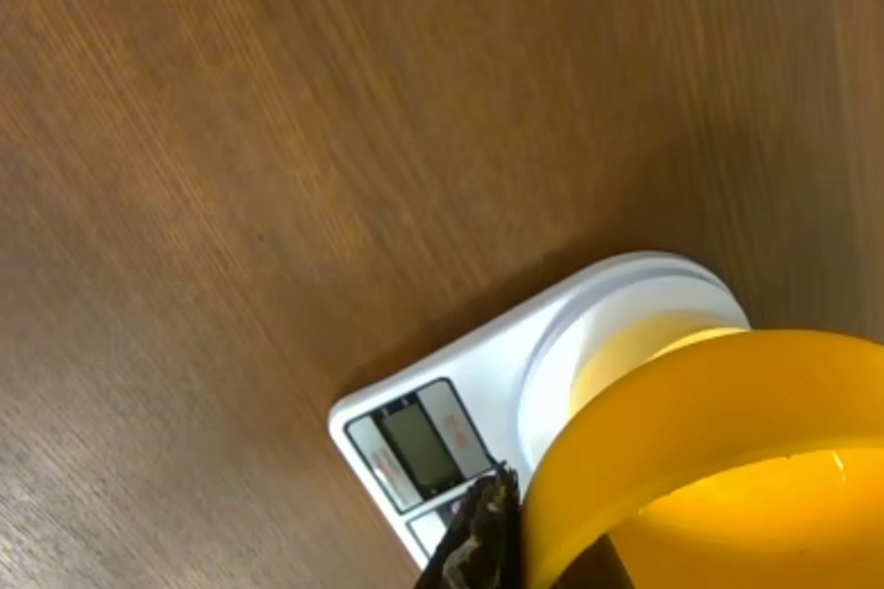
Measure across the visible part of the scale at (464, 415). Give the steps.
Physical span ≈ 20.2 cm
Edges: (368, 492), (685, 260)
Span in pixels = √((685 − 368)² + (492 − 260)²) = 393 px
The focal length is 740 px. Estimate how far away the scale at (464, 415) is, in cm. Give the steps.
Distance from the camera = focal length × physical span ÷ span in pixels = 740 × 20.2 ÷ 393 = 38.0 cm
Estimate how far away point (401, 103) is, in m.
0.32
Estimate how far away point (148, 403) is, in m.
0.33
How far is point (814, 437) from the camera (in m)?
0.07
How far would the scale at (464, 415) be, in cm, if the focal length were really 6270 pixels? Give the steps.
Distance from the camera = focal length × physical span ÷ span in pixels = 6270 × 20.2 ÷ 393 = 322.3 cm
